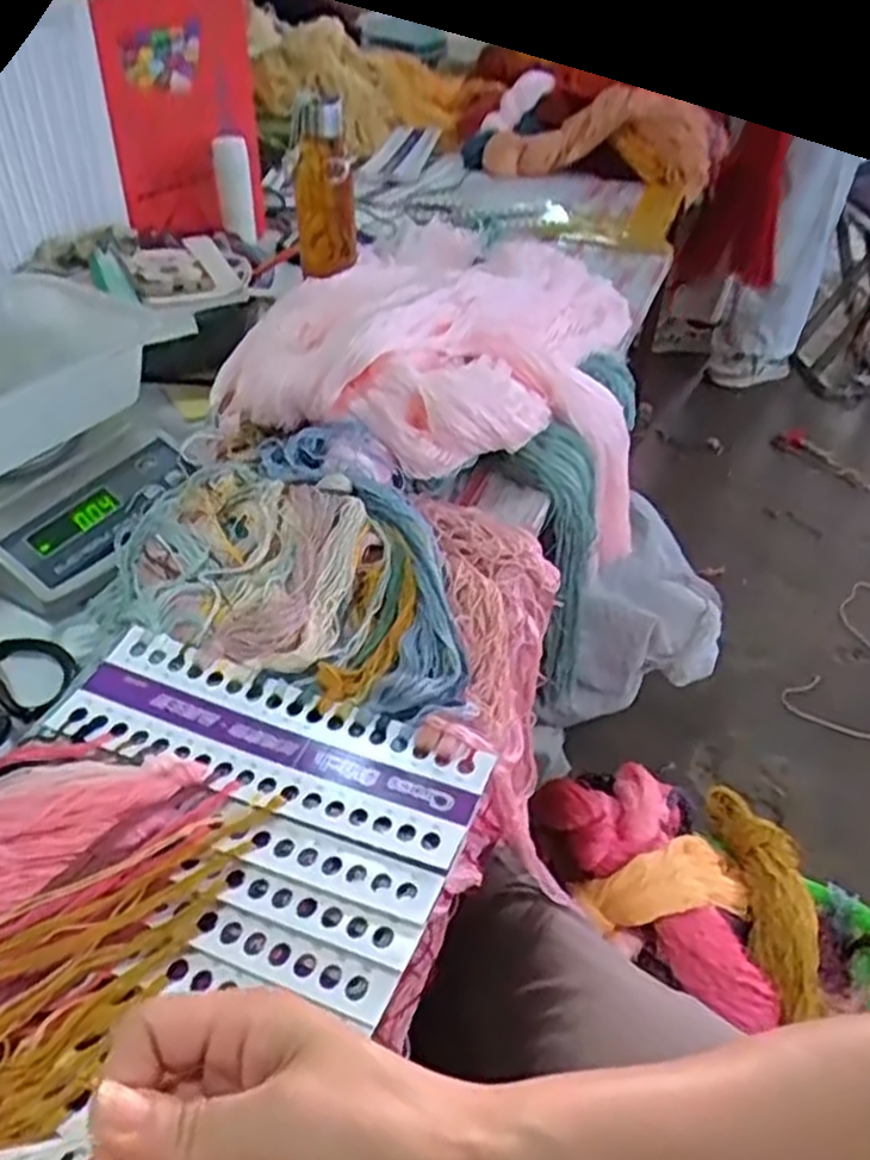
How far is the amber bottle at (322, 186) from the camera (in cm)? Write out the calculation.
Edge pixels: (318, 94), (329, 277)
Physical size ~ 19.7 cm
Size in pixels = sqrt((329 - 318)**2 + (277 - 94)**2) = 183 px
Focal length ~ 850 px
Depth = focal length * physical size / size in pixels = 850 * 19.7 / 183 = 91.5 cm
